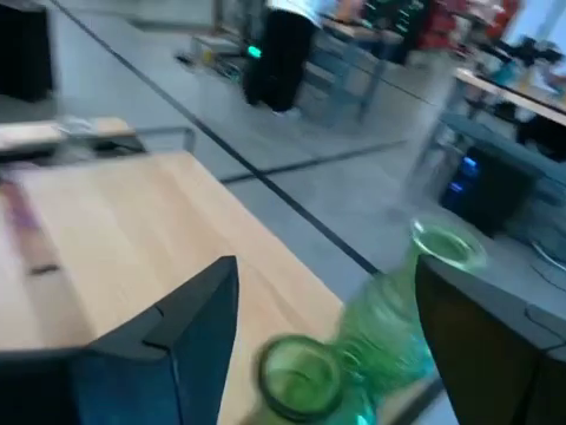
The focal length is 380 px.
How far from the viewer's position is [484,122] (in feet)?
10.44

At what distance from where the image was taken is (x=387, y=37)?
134.50 inches

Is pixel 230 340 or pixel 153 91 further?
pixel 153 91

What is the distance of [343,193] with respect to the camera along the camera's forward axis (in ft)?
8.49

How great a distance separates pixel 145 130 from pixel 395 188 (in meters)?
1.81

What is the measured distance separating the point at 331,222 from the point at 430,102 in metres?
3.31

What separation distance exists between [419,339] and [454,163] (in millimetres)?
3096

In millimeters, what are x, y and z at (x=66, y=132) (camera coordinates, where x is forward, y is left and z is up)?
(731, 413, 152)

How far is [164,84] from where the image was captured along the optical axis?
3.29 m

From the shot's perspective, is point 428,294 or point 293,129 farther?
point 293,129

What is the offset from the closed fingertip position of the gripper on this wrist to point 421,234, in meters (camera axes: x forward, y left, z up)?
(0.123, -0.073, 0.005)

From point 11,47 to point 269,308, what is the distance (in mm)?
2754

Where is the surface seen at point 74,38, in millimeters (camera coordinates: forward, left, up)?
(3640, 1984, 1658)

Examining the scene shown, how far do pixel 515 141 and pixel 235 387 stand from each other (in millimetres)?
3275

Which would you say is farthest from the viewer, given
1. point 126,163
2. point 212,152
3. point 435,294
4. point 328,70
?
point 328,70

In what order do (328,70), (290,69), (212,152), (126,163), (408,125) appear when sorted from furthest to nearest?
(408,125) > (328,70) > (290,69) > (212,152) > (126,163)

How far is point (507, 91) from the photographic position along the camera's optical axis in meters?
2.57

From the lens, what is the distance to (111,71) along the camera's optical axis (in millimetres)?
3225

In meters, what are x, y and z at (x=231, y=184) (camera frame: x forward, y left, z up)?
(2.338, 0.311, 0.168)

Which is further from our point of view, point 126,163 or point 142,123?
point 142,123

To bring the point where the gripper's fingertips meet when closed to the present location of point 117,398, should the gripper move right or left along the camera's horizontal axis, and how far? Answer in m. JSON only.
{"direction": "left", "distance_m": 0.030}

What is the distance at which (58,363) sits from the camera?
36mm

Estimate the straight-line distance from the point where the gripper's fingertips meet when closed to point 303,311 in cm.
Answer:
23.9

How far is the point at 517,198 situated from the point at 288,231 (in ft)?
5.21

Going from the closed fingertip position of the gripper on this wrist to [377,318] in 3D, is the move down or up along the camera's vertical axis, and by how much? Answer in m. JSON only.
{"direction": "down", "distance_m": 0.051}

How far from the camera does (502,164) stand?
2.52 meters

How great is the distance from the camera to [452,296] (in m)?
0.08
